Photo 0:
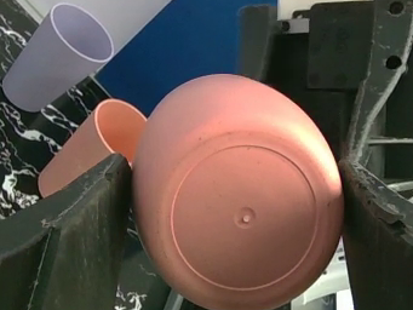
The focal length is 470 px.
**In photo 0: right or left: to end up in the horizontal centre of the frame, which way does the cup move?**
right

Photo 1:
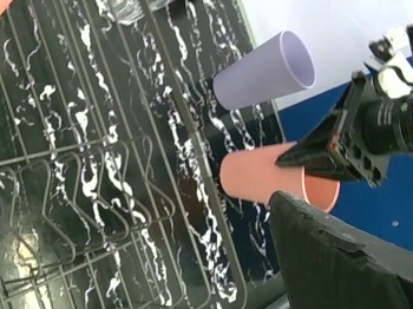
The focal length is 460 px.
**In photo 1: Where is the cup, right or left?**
right

